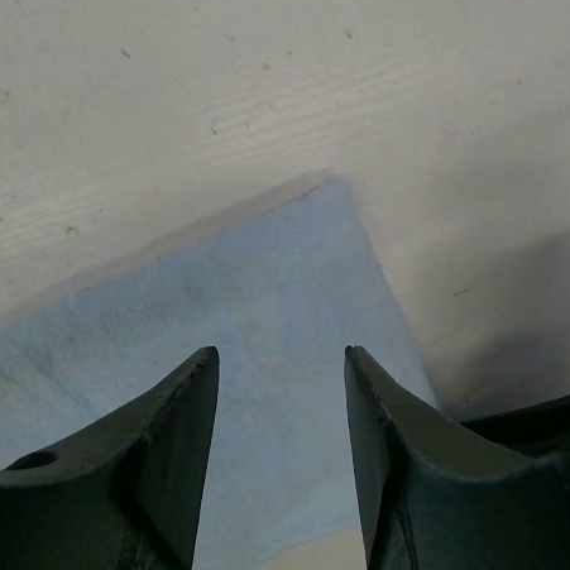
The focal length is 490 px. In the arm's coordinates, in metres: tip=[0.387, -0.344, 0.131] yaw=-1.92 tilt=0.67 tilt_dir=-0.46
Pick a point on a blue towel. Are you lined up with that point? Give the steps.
Blue towel: pixel (281, 291)
Spot straight below the gripper: (271, 279)
Gap right in the picture ~ 0.006 m
Gap up in the picture ~ -0.006 m
Picture right, in the arm's axes = (cos(yaw), sin(yaw)) = (cos(-1.92), sin(-1.92)) = (-0.342, -0.940)
Picture up, in the arm's axes = (-sin(yaw), cos(yaw)) = (0.940, -0.342)
Move = gap right * picture right + gap up * picture up = 0.006 * (-0.342, -0.940) + (-0.006) * (0.940, -0.342) = (-0.008, -0.004) m
New position = tip + move = (0.387, -0.344) + (-0.008, -0.004) = (0.379, -0.348) m
Length of the move = sqrt((-0.008)**2 + (-0.004)**2) = 0.009 m
Lined up (within 0.02 m)? 0.009 < 0.02, so yes
